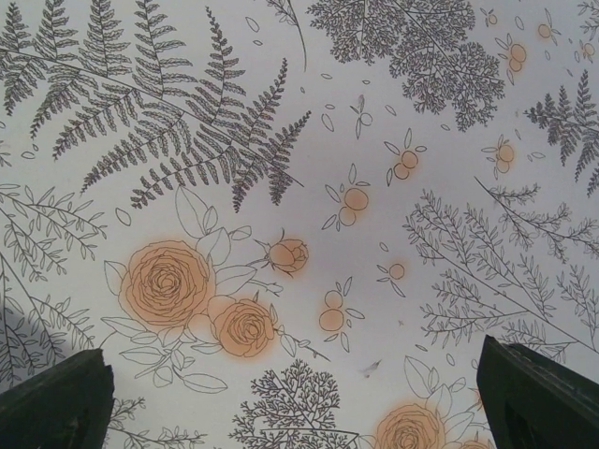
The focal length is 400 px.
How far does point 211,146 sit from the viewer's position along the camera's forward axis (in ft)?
0.61

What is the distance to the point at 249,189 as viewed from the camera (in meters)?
0.19

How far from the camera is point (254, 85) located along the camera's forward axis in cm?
19.3

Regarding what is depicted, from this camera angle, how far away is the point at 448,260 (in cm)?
21.5

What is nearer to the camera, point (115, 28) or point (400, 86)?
point (115, 28)

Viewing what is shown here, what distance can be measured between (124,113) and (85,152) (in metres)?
0.02

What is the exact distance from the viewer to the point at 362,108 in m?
0.21

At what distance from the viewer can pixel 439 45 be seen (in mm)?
219

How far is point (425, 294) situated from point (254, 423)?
0.351 feet

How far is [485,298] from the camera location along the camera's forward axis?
0.22 meters

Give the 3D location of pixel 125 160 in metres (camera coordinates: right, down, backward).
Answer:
(-0.077, -0.028, -0.178)

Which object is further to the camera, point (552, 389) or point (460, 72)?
point (460, 72)

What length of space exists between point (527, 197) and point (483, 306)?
0.07 meters

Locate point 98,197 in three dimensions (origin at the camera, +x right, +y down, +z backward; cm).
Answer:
(-8.8, -1.2, -17.4)

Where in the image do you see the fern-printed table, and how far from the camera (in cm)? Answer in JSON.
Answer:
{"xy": [346, 112], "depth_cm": 20.4}

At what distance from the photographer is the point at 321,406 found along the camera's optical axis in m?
0.20

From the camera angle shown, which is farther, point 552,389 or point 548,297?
point 548,297

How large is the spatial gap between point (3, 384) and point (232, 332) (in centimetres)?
9.6
